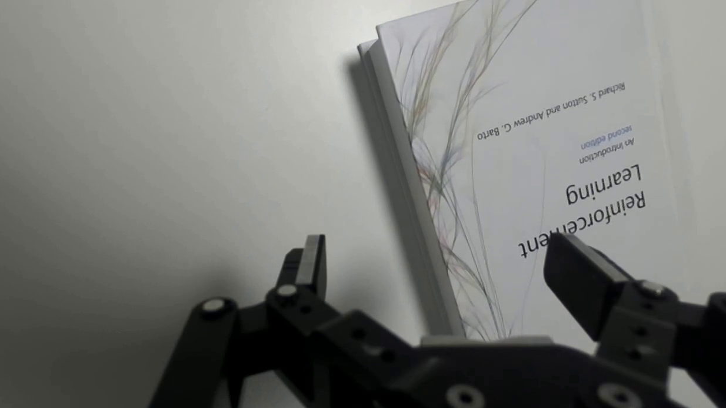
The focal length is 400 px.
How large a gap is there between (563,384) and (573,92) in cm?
21.9

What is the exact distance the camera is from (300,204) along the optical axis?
25.0cm

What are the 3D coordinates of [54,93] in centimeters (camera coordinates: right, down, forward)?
(-16.3, -5.9, 21.0)

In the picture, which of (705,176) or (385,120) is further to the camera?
(705,176)

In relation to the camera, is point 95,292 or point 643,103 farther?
point 643,103

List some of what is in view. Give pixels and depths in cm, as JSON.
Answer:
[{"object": "book", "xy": [532, 143], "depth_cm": 24.5}]

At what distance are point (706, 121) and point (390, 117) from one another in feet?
0.893

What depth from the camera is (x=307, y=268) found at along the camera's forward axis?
129mm

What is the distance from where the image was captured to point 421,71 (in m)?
0.221

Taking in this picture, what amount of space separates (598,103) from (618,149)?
0.034 meters

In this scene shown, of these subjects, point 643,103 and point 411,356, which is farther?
point 643,103

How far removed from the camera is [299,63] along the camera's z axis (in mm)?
240

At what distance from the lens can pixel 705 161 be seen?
334mm

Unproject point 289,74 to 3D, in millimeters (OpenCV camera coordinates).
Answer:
(-44, -77, 240)

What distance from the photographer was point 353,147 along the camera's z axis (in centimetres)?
25.5

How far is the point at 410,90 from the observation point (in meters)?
0.221

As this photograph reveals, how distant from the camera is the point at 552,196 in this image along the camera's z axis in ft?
0.833

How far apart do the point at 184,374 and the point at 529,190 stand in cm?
22.1
